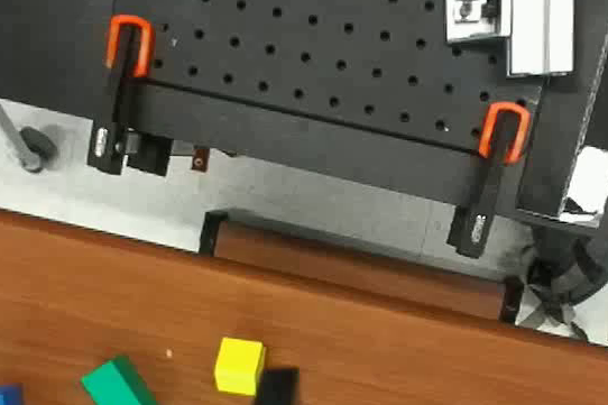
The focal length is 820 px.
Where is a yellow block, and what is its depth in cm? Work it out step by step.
Pixel: (239, 367)
Edge pixels: (234, 395), (243, 339)
Apparent span = √((243 − 234)² + (395 − 339)²) = 57 px
Actual span ≈ 4.3 cm
Distance = focal length × actual span / apparent span = 820 × 4.3 / 57 = 61.9 cm
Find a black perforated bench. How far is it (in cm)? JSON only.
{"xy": [298, 45], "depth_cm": 57.2}
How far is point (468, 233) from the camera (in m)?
0.576
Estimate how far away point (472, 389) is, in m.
0.632
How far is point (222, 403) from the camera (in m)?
0.648
